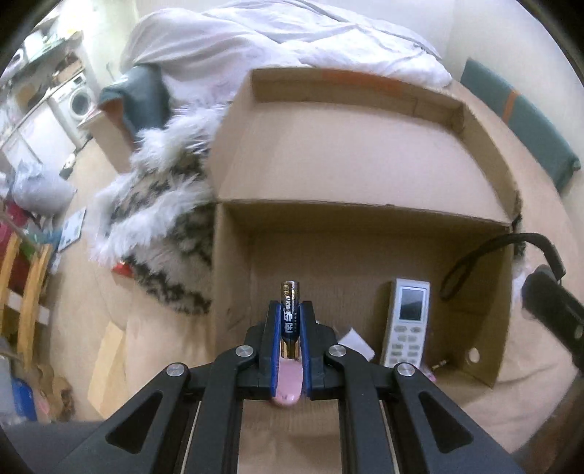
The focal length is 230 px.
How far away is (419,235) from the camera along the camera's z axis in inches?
9.00

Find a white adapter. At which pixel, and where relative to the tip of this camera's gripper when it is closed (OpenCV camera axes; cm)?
(356, 341), offset (6.9, 6.2, 8.0)

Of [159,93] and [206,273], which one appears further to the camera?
[159,93]

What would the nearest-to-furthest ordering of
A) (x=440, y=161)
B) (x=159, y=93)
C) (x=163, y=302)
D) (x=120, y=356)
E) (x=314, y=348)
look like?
(x=314, y=348) < (x=440, y=161) < (x=163, y=302) < (x=159, y=93) < (x=120, y=356)

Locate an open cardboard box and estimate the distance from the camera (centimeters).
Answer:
(358, 175), 16.3 centimeters

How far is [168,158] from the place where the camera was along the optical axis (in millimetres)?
206

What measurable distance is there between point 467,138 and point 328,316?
29.3 cm

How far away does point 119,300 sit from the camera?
71.4 centimetres

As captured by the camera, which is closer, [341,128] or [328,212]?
[328,212]

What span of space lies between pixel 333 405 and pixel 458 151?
1.017ft

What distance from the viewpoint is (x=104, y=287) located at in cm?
74.3

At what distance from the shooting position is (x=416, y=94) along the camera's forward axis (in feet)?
0.667

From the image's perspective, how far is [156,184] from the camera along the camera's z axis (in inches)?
9.32

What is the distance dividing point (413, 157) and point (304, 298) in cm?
18.5

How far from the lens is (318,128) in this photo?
0.644 ft

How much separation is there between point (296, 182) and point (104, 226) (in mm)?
308

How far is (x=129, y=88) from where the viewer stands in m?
0.244

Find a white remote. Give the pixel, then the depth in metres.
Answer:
(407, 325), 0.206 metres

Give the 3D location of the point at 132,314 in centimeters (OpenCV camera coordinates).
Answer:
(-23.3, 9.8, 26.4)

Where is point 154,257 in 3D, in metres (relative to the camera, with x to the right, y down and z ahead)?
(-0.148, 0.011, 0.215)
